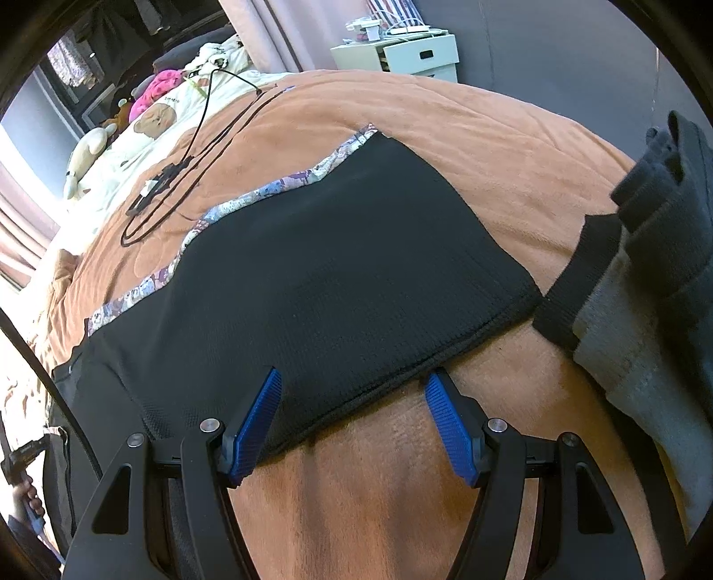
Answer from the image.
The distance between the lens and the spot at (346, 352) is 12.3 cm.
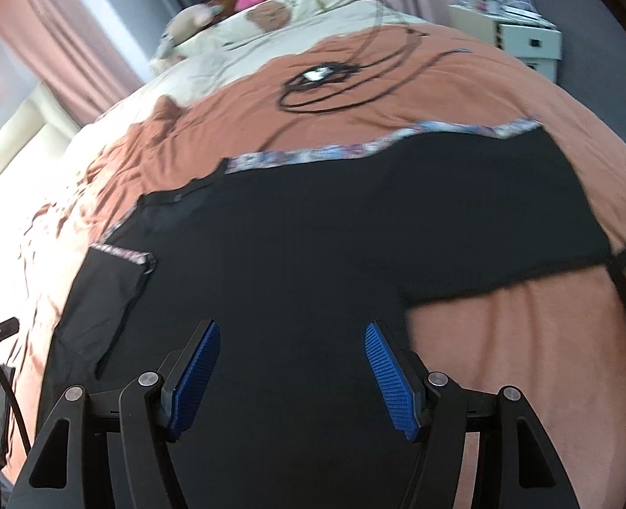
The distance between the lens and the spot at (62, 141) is 97.1 cm.
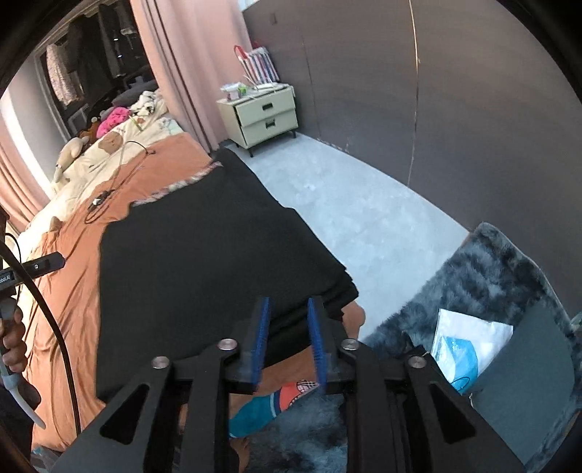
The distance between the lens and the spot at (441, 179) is 83.5 cm.
